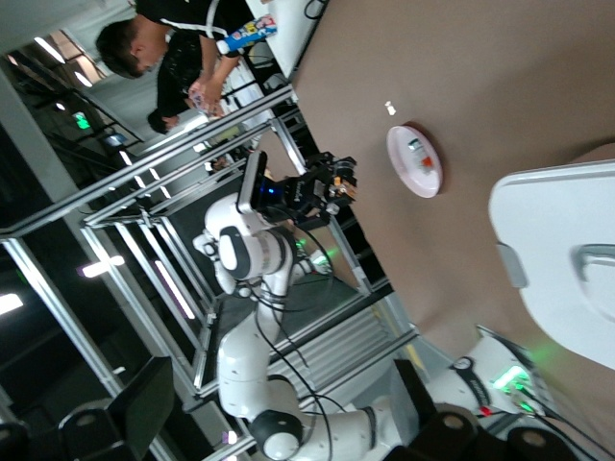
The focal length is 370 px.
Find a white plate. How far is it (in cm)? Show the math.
Position in the image: (415, 160)
Opposite edges: (398, 126), (433, 196)
Apparent size = √((433 - 398)² + (196 - 126)²) = 78 px
True size ≈ 17.6 cm
Depth = focal length · true size / apparent size = 370 · 17.6 / 78 = 83.5 cm
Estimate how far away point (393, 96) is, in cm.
80.6
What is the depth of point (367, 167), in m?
1.154
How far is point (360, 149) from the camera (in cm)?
112.2
